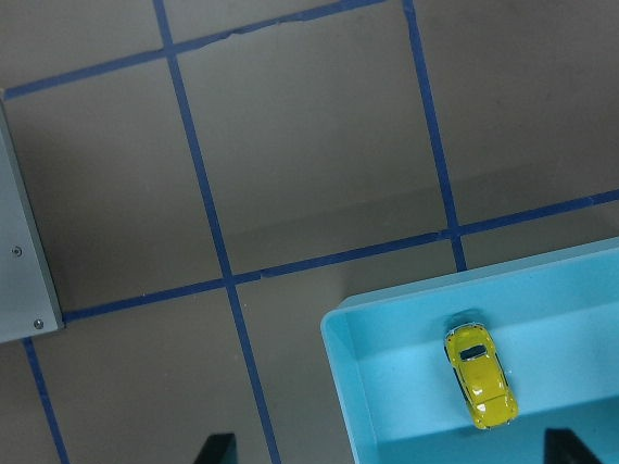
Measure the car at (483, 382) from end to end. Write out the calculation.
Real size ~ 10.8 cm
Edge pixels: (461, 326), (500, 425)
Size in the image = sqrt((500 - 461)**2 + (425 - 326)**2) = 106 px
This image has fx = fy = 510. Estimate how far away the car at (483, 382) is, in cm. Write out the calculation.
Depth = focal length * real size / size in the image = 510 * 10.8 / 106 = 52.0 cm
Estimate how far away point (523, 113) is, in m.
0.49
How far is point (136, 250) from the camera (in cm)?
53.9
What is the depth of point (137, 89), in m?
0.52
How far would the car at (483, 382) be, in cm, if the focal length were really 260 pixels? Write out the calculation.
Depth = focal length * real size / size in the image = 260 * 10.8 / 106 = 26.5 cm
